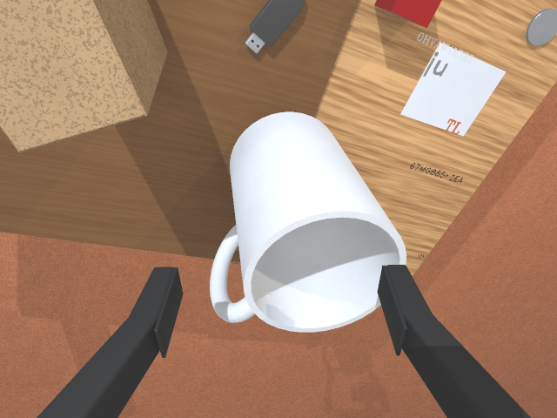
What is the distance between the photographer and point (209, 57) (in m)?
0.199

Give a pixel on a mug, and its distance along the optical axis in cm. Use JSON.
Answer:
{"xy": [312, 257], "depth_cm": 21.9}

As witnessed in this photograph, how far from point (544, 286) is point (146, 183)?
5.851 ft

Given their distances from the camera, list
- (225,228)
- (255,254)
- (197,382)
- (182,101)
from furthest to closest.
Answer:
(197,382), (225,228), (182,101), (255,254)

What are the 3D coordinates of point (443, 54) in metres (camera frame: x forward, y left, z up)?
(0.220, -0.096, 0.090)

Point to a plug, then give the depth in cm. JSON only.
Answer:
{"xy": [272, 22], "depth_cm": 18.9}

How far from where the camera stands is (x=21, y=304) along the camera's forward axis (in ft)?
3.798

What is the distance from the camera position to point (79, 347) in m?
1.308

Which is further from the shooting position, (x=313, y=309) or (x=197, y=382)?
(x=197, y=382)

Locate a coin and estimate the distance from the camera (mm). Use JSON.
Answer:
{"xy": [542, 27], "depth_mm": 218}

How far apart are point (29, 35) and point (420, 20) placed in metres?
0.167

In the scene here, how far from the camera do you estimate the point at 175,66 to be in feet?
0.652

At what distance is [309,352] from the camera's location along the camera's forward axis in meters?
1.545

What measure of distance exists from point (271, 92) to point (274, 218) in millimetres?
96

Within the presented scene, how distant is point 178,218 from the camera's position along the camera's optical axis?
0.832 feet

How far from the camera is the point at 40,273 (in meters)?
1.103

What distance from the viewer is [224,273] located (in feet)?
0.734

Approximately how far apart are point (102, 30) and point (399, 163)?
0.665 feet

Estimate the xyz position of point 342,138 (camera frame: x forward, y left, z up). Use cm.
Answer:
(24.1, -4.1, 4.5)

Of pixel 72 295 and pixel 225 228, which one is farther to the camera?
pixel 72 295
